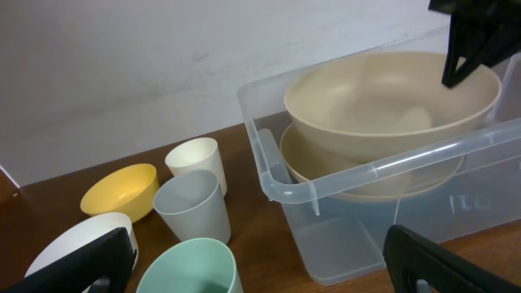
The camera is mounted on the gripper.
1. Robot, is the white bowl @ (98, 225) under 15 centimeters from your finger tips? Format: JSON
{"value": false}
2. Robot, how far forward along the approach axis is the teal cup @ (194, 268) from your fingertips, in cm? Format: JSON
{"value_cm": 9.1}
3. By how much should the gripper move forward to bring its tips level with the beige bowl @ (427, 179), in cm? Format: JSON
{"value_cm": 9.7}
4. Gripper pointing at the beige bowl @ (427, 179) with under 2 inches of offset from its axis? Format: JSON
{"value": false}
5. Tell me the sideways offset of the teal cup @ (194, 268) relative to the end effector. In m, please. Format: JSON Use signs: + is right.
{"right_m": -0.059}
